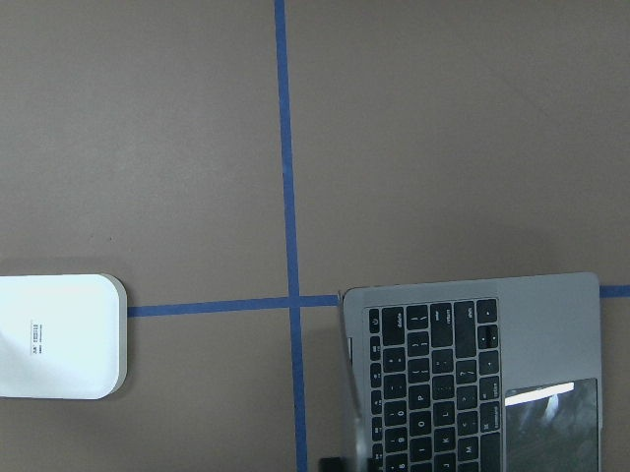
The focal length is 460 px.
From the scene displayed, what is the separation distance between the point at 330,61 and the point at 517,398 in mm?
341

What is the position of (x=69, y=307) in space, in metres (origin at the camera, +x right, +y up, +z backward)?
(-0.241, -0.068, -0.448)

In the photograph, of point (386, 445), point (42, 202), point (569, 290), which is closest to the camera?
point (386, 445)

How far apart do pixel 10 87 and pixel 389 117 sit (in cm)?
40.7

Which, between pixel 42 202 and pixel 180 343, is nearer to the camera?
pixel 180 343

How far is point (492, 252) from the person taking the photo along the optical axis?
1.326 ft

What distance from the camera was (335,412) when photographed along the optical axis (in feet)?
1.37

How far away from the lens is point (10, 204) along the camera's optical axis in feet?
1.58

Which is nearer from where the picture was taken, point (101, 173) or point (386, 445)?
point (386, 445)

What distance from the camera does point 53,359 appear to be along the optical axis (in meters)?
0.45

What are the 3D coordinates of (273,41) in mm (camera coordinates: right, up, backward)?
(-41, 193, -449)

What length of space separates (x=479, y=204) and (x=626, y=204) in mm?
121

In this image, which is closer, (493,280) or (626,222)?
(493,280)

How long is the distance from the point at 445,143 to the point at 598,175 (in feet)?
0.44

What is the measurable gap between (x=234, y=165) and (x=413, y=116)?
177 millimetres

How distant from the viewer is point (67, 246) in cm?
46.9

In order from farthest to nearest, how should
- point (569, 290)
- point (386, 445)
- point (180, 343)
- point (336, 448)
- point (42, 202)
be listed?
point (42, 202), point (180, 343), point (336, 448), point (569, 290), point (386, 445)

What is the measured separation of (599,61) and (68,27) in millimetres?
526

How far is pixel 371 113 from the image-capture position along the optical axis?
42.9cm

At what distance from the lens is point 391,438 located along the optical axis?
34.7 centimetres

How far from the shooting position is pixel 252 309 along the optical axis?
0.43 metres

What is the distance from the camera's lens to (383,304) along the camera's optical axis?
0.34 m

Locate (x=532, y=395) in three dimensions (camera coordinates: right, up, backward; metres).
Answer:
(0.175, -0.127, -0.367)
